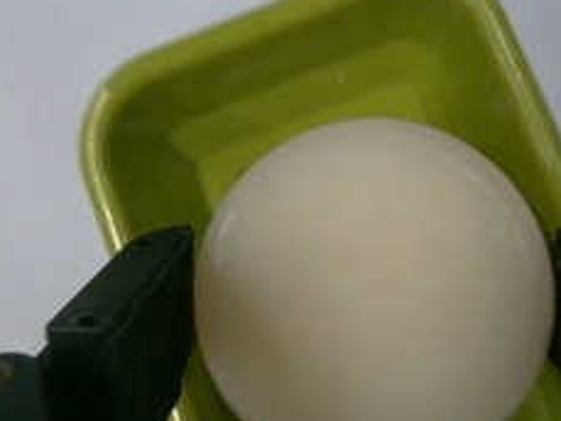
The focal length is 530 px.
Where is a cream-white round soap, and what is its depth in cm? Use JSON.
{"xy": [373, 275], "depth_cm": 7.3}
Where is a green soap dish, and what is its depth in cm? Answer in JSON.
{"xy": [388, 42], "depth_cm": 12.6}
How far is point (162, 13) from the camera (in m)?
0.151
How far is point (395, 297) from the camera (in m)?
0.073
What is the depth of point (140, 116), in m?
0.117
